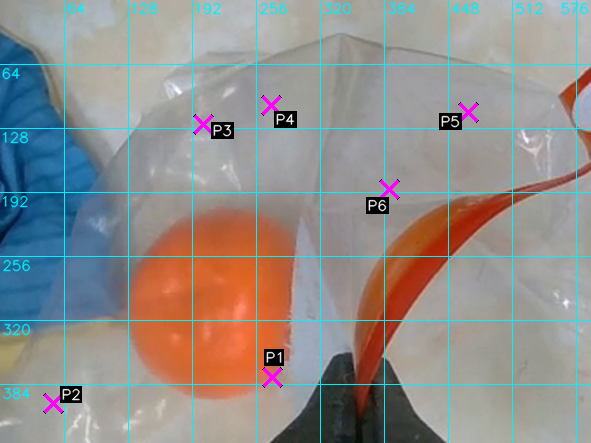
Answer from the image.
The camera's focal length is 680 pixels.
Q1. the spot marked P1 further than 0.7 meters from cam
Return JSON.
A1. {"estimate": false}

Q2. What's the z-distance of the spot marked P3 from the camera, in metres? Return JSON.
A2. {"estimate_m": 0.355}

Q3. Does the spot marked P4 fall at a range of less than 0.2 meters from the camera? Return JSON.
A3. {"estimate": false}

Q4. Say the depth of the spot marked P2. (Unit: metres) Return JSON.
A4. {"estimate_m": 0.348}

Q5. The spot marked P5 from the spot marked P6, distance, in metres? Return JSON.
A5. {"estimate_m": 0.057}

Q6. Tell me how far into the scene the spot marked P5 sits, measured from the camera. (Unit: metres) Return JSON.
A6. {"estimate_m": 0.347}

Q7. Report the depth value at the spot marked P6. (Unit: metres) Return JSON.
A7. {"estimate_m": 0.343}

